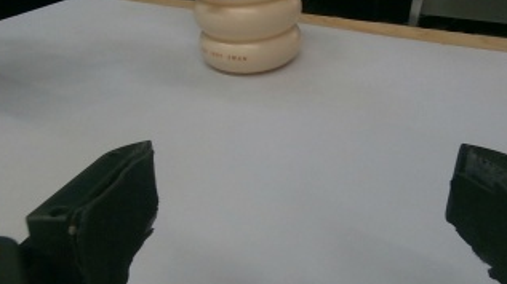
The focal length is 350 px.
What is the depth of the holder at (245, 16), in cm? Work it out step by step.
Real size ~ 9.7 cm
Edges: (194, 12), (301, 12)
Size in pixels = 301 - 194 = 107 px
Distance from the camera = focal length * real size / size in pixels = 350 * 9.7 / 107 = 31.7 cm
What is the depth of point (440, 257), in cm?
16.5
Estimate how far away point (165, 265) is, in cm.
17.1
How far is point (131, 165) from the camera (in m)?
0.078
